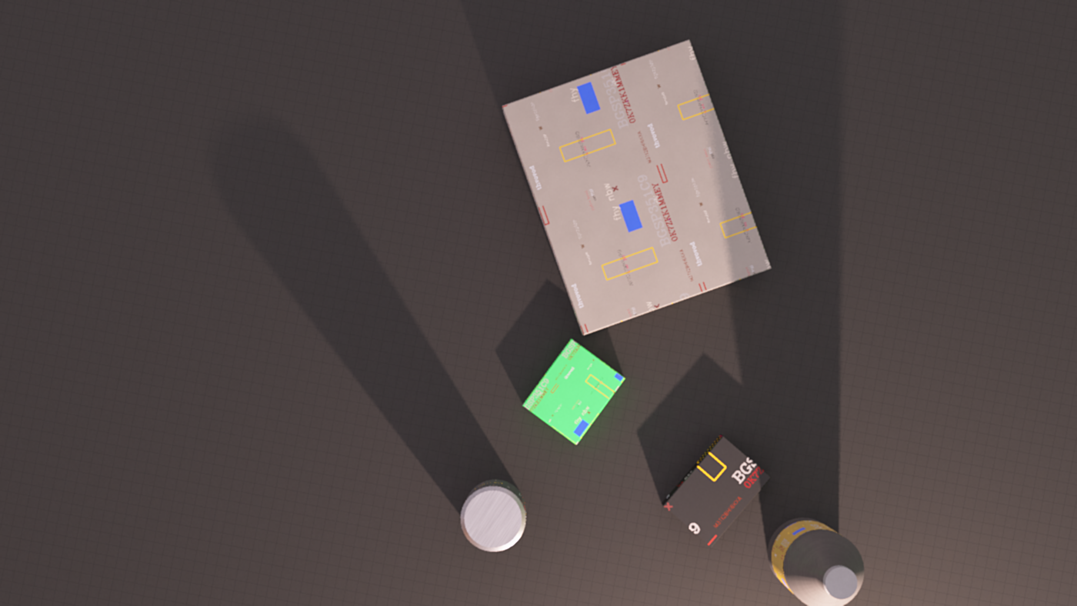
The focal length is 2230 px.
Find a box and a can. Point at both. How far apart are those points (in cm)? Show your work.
Box: at (573, 391), depth ≈ 235.4 cm
Can: at (494, 515), depth ≈ 225.5 cm
Offset in the image plane ≈ 14.6 cm
Depth offset = 235.4 - 225.5 = 9.9 cm
Total distance = √(offset in the image plane² + depth offset²) = √(14.6² + 9.9²) = 17.6 cm
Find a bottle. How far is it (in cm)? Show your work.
Position in the image: (815, 562)
Edge pixels: (789, 589), (842, 536)
Size in pixels = √((842 - 789)² + (589 - 536)²) = 75 px
True size ≈ 7.3 cm
Depth = focal length · true size / size in pixels = 2230 · 7.3 / 75 = 217.1 cm
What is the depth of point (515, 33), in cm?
238.6
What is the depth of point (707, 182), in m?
2.321
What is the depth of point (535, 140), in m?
2.322
